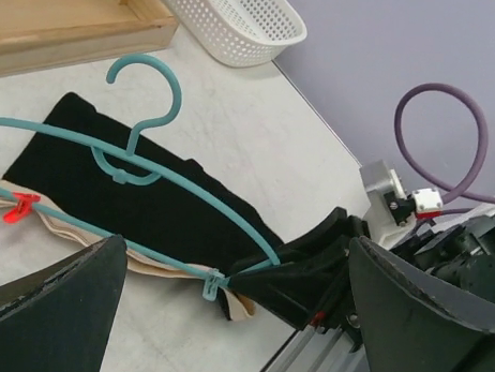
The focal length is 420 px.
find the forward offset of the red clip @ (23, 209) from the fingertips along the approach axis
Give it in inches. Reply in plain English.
The forward offset of the red clip @ (23, 209) from the gripper's fingertips along the approach axis is 6.3 in.

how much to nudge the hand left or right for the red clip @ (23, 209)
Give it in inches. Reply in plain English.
The left/right displacement of the red clip @ (23, 209) relative to the tool tip is 8.6 in to the left.

